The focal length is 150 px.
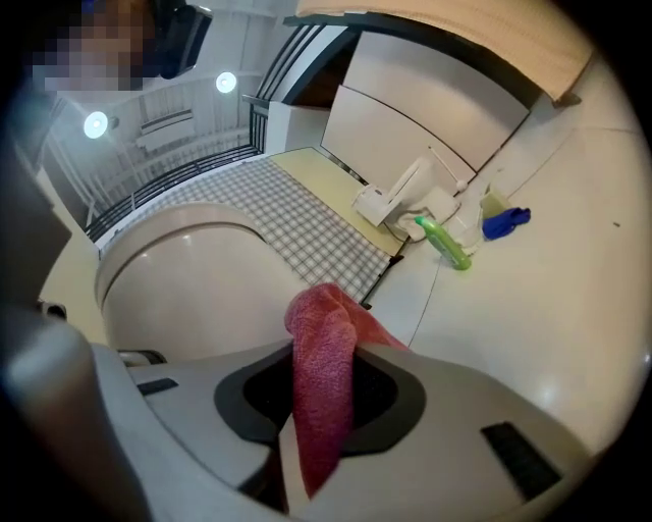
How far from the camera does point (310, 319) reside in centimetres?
9.8

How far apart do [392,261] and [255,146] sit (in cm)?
333.4

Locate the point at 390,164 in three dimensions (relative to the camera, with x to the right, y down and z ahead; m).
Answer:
(0.660, -1.007, 1.379)

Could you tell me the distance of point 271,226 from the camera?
102.5 centimetres

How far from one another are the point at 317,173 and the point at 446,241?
1.47 metres

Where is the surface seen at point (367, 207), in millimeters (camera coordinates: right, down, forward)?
(319, -430, 1162)

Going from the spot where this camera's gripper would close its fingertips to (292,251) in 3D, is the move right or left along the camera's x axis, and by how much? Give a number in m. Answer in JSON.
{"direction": "left", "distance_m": 0.215}

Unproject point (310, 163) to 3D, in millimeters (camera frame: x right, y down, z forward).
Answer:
(-187, -1095, 1546)

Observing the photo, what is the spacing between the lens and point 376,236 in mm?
1292

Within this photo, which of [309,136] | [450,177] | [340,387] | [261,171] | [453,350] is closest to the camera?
[340,387]

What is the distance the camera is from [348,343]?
0.09 m

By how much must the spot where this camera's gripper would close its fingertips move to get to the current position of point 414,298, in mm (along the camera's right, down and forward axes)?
(328, 81, 411)

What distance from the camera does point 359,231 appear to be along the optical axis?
1.25m

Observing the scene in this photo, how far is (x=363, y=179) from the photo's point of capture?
1695 mm

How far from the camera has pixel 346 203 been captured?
1.39 meters

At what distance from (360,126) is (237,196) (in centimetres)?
144.3

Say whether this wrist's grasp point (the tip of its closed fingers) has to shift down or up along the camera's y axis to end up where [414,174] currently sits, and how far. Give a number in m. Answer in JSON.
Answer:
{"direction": "up", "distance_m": 0.616}

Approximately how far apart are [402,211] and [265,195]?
43.24 inches

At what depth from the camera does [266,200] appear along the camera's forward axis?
1.12 meters

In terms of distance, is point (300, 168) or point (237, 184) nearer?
point (237, 184)

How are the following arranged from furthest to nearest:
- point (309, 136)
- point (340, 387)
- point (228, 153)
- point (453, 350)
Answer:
point (228, 153), point (309, 136), point (453, 350), point (340, 387)

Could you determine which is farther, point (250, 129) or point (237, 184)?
point (250, 129)

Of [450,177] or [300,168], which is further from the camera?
[300,168]

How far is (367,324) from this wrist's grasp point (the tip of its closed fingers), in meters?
0.04

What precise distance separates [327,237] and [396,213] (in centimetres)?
58.4

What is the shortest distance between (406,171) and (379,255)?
645 millimetres

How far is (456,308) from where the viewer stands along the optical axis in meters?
0.30
